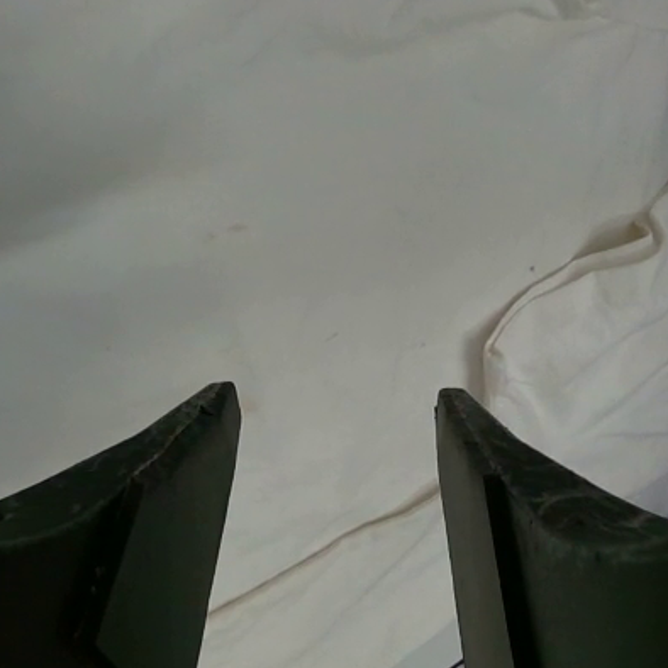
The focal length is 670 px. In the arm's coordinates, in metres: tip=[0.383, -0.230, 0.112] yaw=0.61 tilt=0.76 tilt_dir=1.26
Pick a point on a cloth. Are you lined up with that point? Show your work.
Cloth: pixel (151, 158)
Where the gripper would land if lowered vertically: (172, 279)
Error right in the image ≈ -0.002 m
Error up in the image ≈ 0.039 m
Image right, in the arm's axes = (cos(yaw), sin(yaw)) = (cos(0.61), sin(0.61)) = (0.820, 0.573)
Image up, in the arm's axes = (-sin(yaw), cos(yaw)) = (-0.573, 0.820)
Move = error right · image right + error up · image up = -0.002 · (0.820, 0.573) + 0.039 · (-0.573, 0.820) = (-0.024, 0.031) m
Target = tip + move = (0.383, -0.230) + (-0.024, 0.031) = (0.359, -0.199) m
Distance to move = √((-0.024)² + 0.031²) = 0.039 m
Lined up (within 0.02 m)? 0.039 ≥ 0.02, so no
